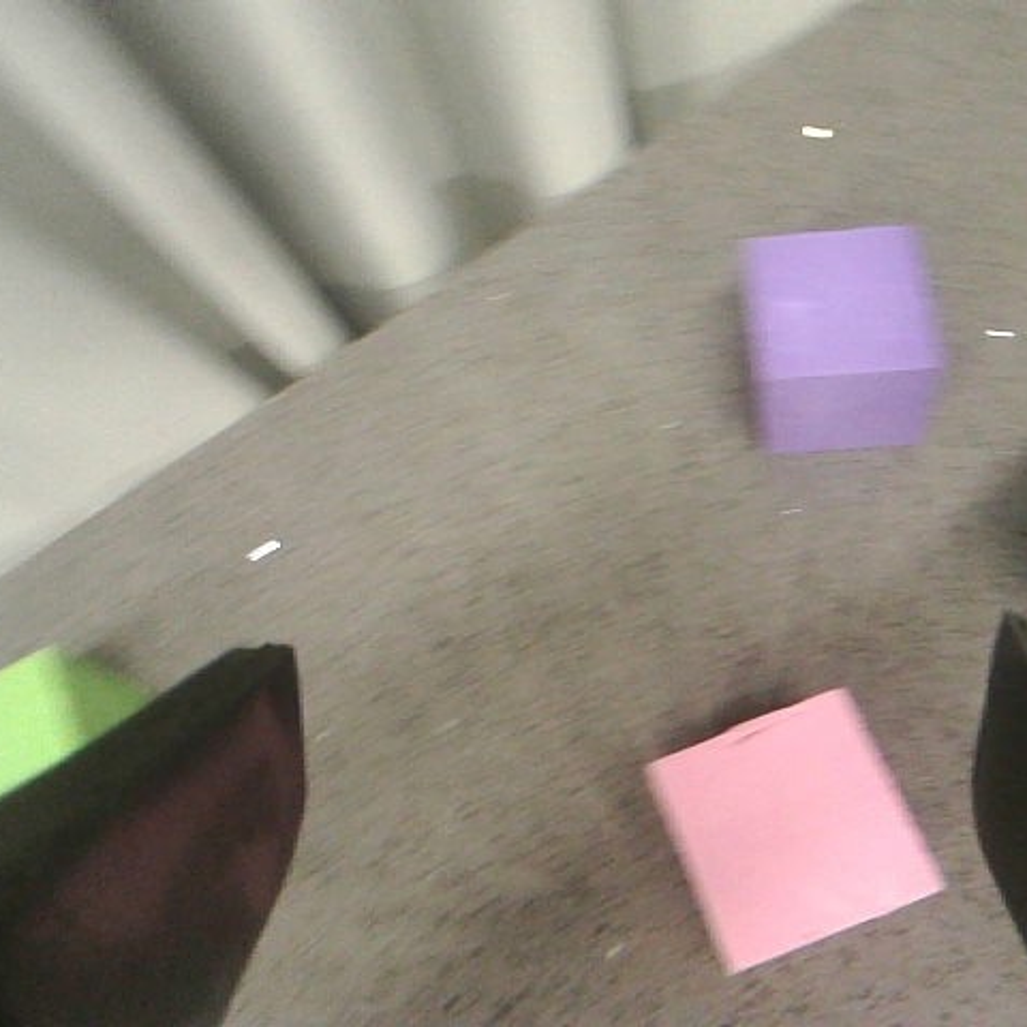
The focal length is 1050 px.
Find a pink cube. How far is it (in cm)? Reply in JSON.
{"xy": [799, 844], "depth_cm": 28.9}
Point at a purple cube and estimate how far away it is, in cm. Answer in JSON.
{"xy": [846, 351], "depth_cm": 35.4}
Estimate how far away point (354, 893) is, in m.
0.352
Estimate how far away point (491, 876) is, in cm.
34.9
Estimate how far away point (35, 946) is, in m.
0.064
